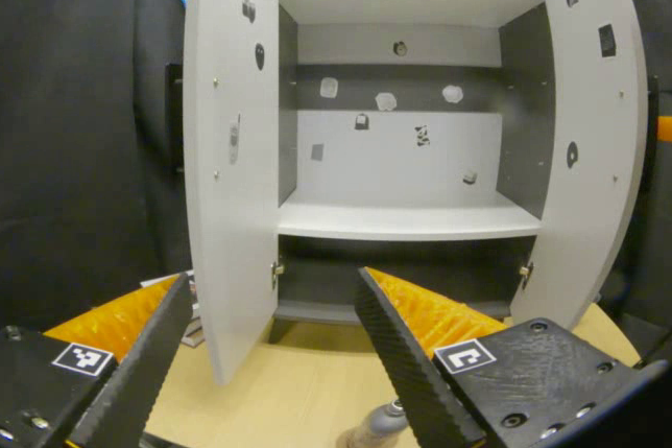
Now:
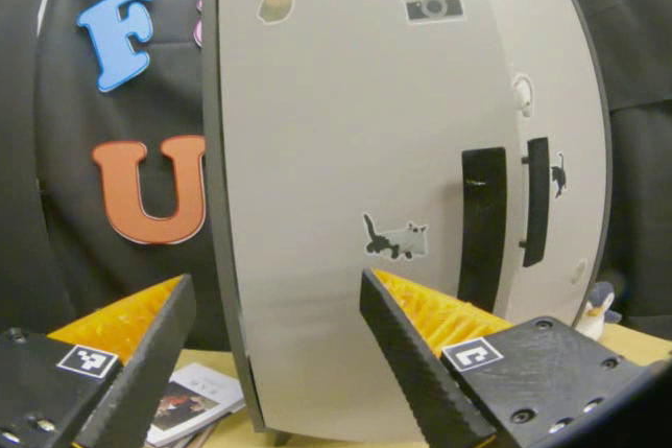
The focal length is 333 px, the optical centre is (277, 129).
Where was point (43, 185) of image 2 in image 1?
[137, 113]
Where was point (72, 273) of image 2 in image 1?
[154, 192]
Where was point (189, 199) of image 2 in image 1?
hidden
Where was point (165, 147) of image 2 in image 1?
hidden
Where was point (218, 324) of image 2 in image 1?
hidden
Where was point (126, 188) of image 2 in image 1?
hidden
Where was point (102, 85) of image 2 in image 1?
hidden
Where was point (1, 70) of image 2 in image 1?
[105, 22]
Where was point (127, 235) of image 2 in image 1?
hidden
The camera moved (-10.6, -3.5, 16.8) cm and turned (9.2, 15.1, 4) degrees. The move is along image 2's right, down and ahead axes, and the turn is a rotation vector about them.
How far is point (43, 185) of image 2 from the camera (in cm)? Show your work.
Same point in image 1: (137, 113)
Lens distortion: too large to triangulate
Depth ≈ 73.0 cm
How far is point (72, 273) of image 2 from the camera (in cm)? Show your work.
Same point in image 1: (154, 192)
Lens distortion: too large to triangulate
Depth ≈ 72.6 cm
